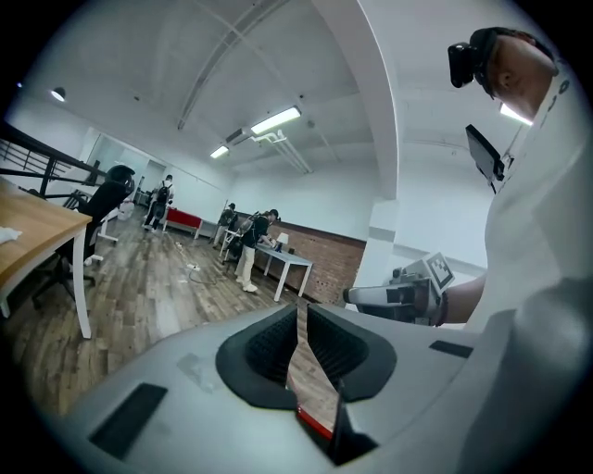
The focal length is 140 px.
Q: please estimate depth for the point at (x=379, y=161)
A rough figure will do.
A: 53 in
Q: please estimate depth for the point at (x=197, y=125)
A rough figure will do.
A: 119 in
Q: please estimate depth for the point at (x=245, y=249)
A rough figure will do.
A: 91 in
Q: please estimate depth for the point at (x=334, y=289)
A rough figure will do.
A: 96 in
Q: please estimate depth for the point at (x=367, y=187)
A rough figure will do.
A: 96 in
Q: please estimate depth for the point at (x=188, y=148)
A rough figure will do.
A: 148 in
